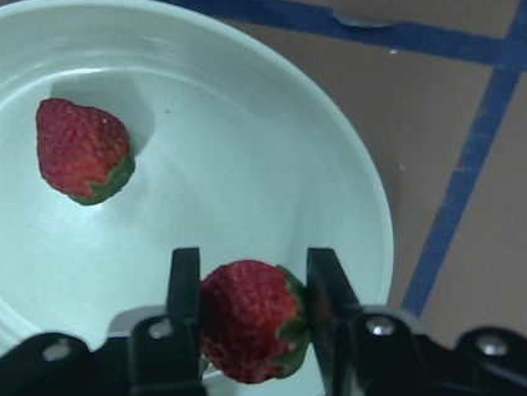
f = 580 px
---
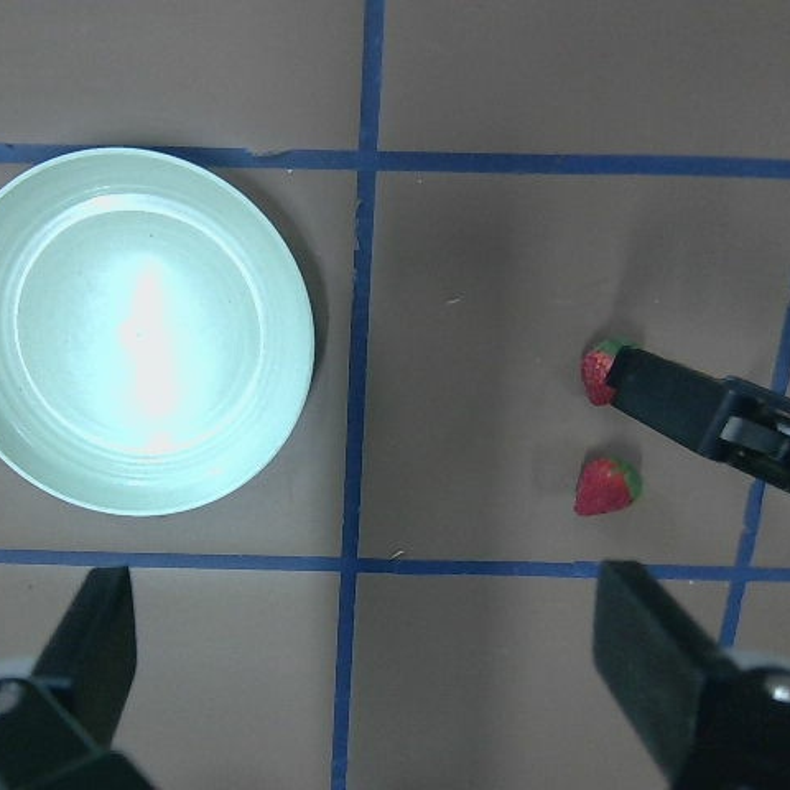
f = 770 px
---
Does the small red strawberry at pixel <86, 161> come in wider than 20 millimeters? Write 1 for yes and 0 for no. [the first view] 1
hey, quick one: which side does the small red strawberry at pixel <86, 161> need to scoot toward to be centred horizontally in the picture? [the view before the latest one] right
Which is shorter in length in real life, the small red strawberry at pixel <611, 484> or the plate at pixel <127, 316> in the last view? the small red strawberry
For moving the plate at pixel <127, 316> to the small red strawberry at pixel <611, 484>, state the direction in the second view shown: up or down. down
